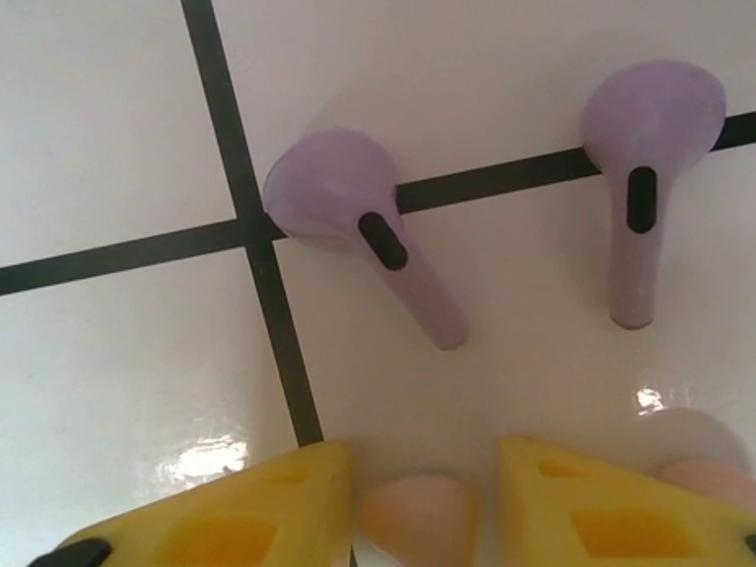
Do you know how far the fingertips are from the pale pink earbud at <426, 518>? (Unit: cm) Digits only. 0.6
